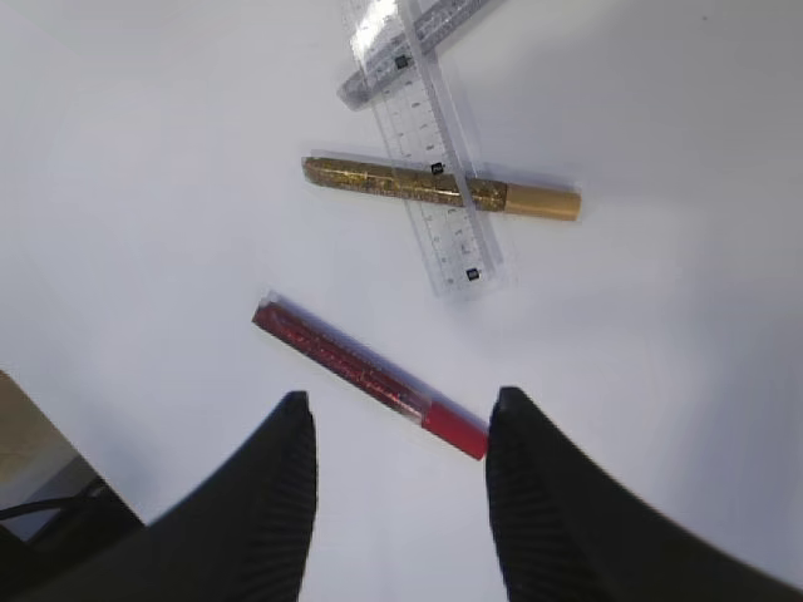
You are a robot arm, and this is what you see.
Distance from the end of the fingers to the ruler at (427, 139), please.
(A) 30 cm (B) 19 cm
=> B
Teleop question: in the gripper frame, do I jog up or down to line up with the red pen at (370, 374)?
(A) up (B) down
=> B
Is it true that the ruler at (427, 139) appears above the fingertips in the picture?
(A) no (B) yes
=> B
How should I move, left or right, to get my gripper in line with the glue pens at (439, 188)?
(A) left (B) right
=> B
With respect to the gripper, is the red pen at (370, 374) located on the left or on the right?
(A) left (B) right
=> A
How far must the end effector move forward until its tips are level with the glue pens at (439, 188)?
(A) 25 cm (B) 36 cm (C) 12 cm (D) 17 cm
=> D
